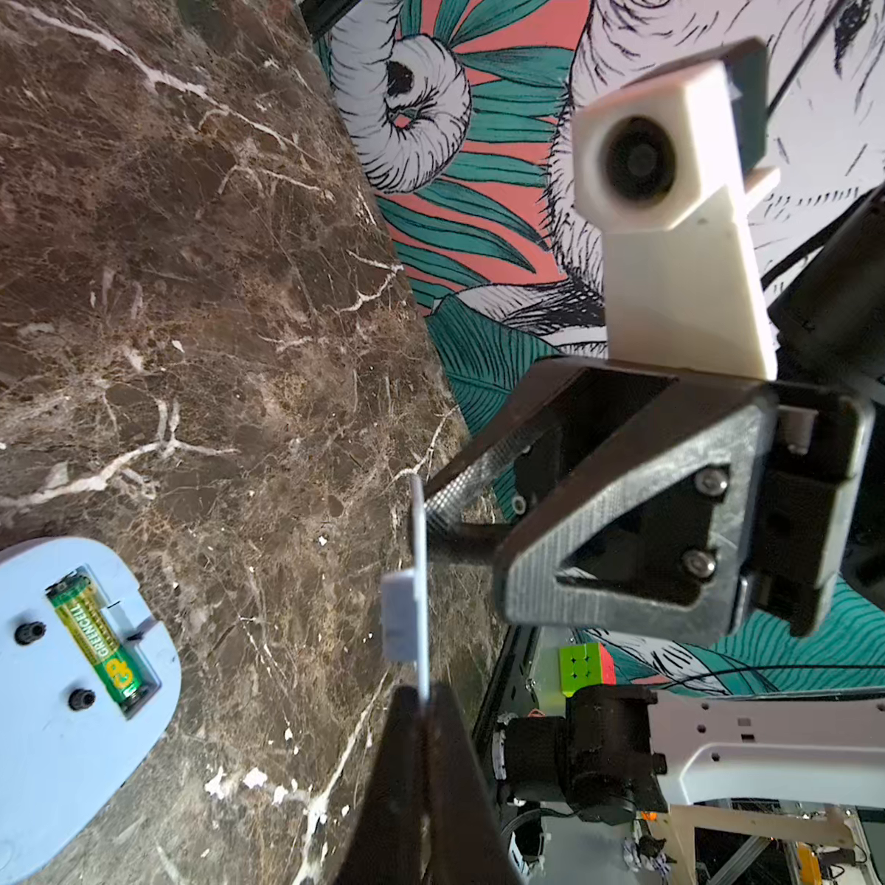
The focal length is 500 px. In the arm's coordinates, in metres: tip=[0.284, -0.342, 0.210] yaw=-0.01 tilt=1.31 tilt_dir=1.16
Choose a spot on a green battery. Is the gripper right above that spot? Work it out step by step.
Green battery: at (98, 647)
Going straight down, the gripper lands at: (40, 757)
Offset right in the image ≈ 0.007 m
Offset up in the image ≈ 0.035 m
Image right, in the arm's axes = (cos(yaw), sin(yaw)) = (cos(-0.01), sin(-0.01)) = (1.000, -0.010)
Image up, in the arm's axes = (-sin(yaw), cos(yaw)) = (0.010, 1.000)
Move = offset right × image right + offset up × image up = 0.007 × (1.000, -0.010) + 0.035 × (0.010, 1.000) = (0.007, 0.035) m
Goal = tip + move = (0.284, -0.342) + (0.007, 0.035) = (0.291, -0.307) m
Length of the move = √(0.007² + 0.035²) = 0.036 m
Lined up (within 0.02 m)? 0.036 ≥ 0.02, so no
